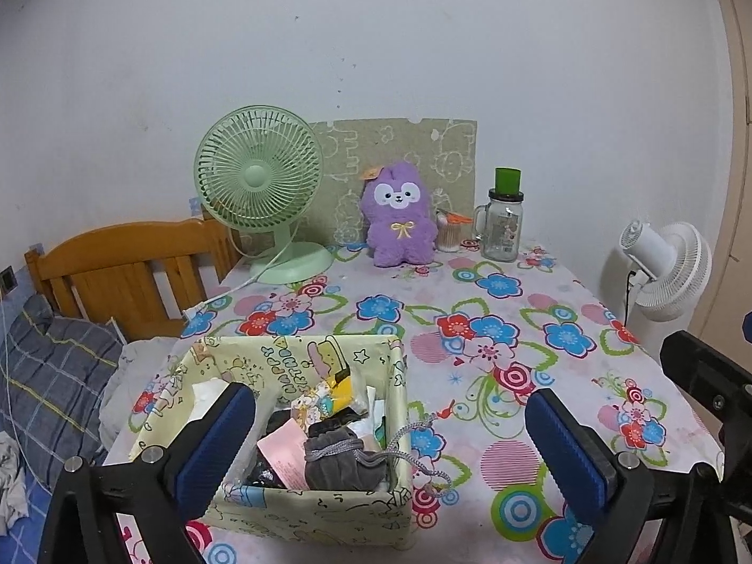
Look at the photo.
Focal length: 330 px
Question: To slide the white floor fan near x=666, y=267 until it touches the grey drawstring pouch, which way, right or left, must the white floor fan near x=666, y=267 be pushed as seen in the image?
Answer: left

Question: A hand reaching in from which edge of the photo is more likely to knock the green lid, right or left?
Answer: right

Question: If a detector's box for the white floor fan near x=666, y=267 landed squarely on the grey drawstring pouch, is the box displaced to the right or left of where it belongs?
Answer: left

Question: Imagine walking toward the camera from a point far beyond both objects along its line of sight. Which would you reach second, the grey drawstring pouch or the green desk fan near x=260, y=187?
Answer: the grey drawstring pouch

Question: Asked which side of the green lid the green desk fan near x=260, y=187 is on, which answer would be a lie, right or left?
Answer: right

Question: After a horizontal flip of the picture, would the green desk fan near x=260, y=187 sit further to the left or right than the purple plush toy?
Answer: right

